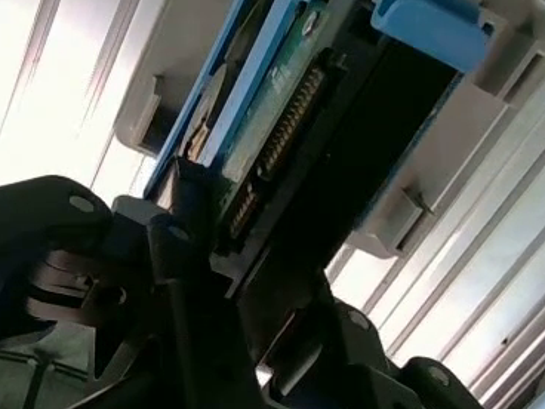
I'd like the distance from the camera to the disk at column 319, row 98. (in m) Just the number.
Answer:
0.108
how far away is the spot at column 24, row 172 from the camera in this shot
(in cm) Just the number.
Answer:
36.3
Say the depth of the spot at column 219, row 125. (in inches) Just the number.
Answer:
6.6
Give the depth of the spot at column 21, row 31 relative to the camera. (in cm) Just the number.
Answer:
33.0
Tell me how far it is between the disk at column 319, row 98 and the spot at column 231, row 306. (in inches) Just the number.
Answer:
1.6
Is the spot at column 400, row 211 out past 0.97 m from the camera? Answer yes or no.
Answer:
No.
